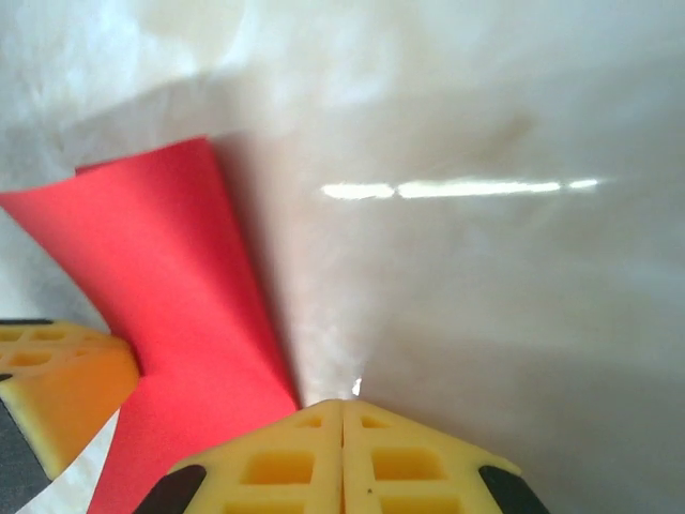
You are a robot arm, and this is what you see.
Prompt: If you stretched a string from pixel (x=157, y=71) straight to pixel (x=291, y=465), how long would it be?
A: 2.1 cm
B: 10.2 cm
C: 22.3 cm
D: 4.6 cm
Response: B

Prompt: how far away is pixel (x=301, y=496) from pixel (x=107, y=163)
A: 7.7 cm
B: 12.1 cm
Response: B

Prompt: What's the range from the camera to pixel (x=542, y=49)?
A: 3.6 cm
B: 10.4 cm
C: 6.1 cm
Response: C

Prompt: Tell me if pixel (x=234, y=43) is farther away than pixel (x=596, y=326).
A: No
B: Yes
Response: B

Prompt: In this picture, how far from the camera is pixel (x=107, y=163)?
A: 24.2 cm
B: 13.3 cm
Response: B

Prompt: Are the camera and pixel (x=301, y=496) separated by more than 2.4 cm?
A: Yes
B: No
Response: A

